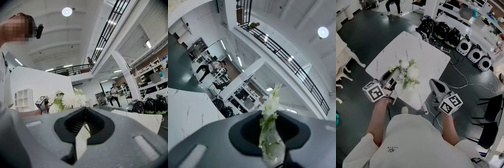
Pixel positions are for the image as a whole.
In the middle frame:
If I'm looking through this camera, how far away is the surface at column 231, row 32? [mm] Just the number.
2570
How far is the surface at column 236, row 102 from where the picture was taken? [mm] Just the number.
2594
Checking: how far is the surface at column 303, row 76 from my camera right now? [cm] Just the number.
245.4
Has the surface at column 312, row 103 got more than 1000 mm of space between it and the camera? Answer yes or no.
yes
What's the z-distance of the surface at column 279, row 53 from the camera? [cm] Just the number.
248.9
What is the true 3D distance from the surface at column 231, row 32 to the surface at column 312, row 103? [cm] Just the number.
546.7
